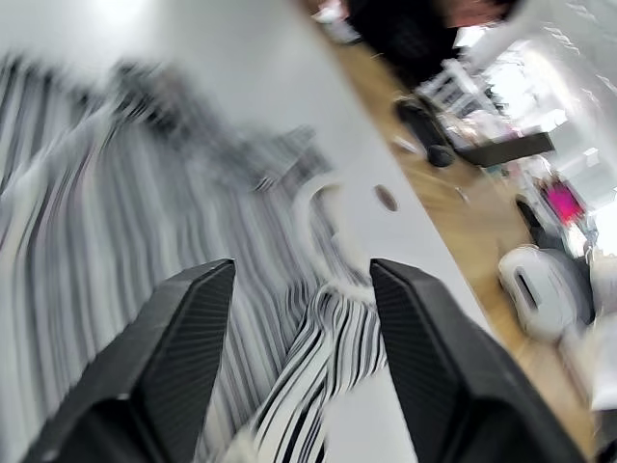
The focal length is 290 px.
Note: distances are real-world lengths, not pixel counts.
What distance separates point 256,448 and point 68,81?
269 mm

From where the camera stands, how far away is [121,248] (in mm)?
170

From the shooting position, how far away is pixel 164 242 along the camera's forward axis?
18.8cm

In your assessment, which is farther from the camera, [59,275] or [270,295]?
[270,295]

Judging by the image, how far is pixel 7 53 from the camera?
0.19 meters

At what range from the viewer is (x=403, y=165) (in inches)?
22.79

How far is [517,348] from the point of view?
0.48 m

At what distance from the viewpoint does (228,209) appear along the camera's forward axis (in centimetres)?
23.6

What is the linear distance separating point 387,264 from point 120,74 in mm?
270

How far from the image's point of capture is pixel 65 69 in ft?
0.68

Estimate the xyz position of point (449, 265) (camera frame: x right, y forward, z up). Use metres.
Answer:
(0.223, 0.455, -0.027)

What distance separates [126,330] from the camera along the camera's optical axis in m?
0.06

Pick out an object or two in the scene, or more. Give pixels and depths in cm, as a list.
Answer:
- collar [323, 217]: 30.9 cm

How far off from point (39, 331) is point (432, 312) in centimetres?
16.4

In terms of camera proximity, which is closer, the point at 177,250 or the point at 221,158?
the point at 177,250

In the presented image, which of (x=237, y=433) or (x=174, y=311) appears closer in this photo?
(x=174, y=311)

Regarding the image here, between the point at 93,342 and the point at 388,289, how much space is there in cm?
14.2

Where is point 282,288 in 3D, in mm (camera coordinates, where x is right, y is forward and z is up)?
(-18, 227, -32)
